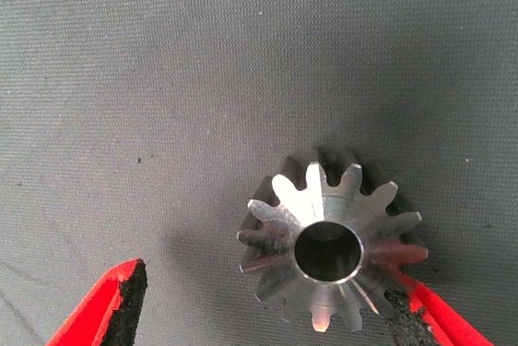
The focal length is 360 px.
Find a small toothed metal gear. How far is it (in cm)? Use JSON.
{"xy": [328, 250], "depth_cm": 9.4}
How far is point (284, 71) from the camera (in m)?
0.093
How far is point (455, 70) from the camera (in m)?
0.085
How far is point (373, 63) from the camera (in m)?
0.088
